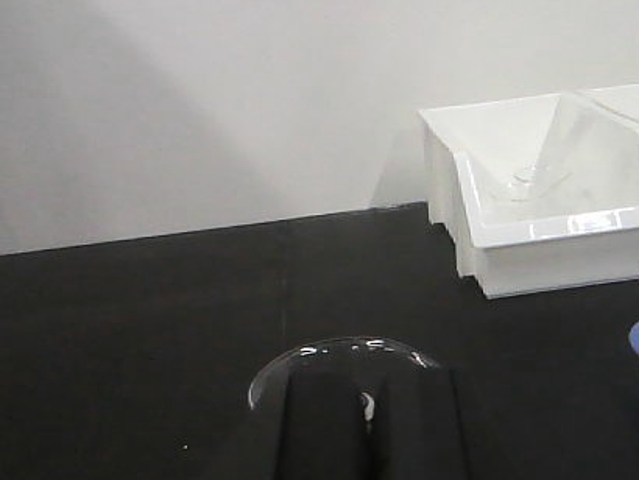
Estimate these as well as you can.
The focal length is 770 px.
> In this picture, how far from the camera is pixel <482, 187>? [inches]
23.0in
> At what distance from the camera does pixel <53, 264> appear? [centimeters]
79.3cm
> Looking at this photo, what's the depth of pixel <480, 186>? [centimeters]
58.6cm
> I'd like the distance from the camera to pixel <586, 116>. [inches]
26.8in
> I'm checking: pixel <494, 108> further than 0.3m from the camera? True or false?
True
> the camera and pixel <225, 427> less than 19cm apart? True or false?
False
